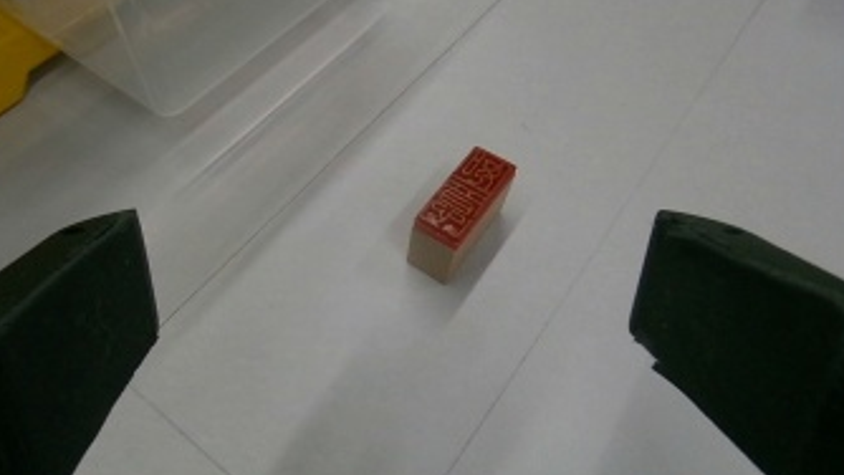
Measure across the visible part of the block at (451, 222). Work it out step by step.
True size ≈ 4.0 cm
Edges: (418, 270), (496, 158)
Apparent size = √((496 − 418)² + (270 − 158)²) = 136 px
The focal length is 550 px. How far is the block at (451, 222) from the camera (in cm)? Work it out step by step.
Distance = focal length × true size / apparent size = 550 × 4.0 / 136 = 16.2 cm
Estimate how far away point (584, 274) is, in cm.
16.9
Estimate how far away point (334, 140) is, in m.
0.20
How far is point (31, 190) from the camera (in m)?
0.19
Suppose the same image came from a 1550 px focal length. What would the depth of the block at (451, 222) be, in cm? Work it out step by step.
Distance = focal length × true size / apparent size = 1550 × 4.0 / 136 = 45.6 cm
